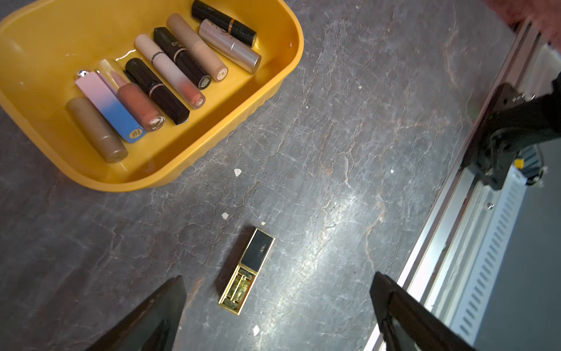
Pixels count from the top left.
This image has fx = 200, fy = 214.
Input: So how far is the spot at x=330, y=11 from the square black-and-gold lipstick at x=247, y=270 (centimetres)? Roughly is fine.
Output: Around 37 centimetres
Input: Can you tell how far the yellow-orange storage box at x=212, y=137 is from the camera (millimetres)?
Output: Around 167 millimetres
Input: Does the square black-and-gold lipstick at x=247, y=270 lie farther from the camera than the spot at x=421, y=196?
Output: No
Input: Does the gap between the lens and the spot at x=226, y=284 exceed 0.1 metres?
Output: Yes
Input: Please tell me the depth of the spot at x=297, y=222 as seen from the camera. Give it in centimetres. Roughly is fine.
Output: Around 24 centimetres
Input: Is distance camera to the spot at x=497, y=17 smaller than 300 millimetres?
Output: No
